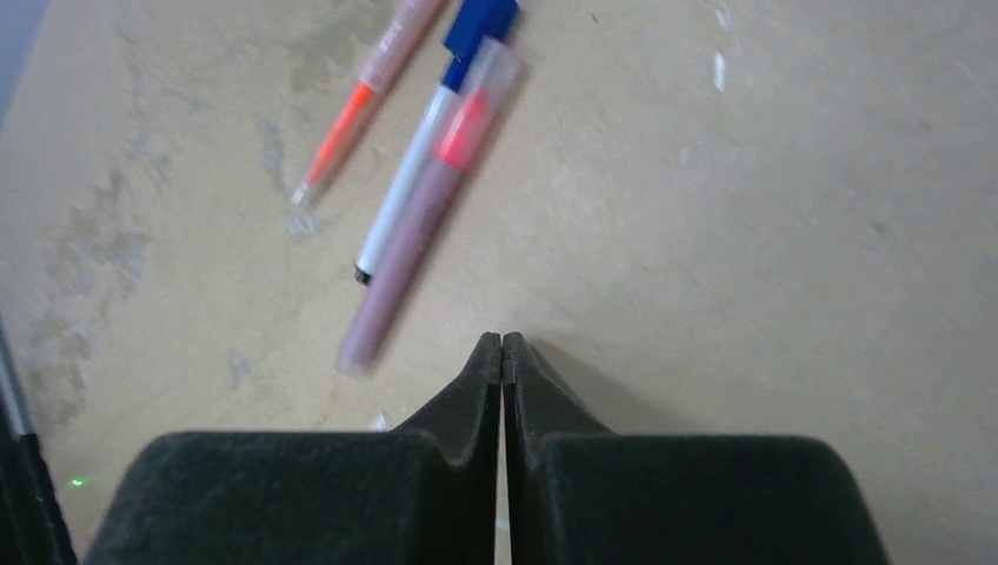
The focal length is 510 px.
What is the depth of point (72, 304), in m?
0.305
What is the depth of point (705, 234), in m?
0.129
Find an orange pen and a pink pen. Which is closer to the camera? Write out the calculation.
Orange pen: pixel (386, 71), depth: about 18.1 cm
Pink pen: pixel (493, 71), depth: about 15.5 cm
Comparison: 15.5 < 18.1
Closer to the camera: pink pen
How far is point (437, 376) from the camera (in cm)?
16.7
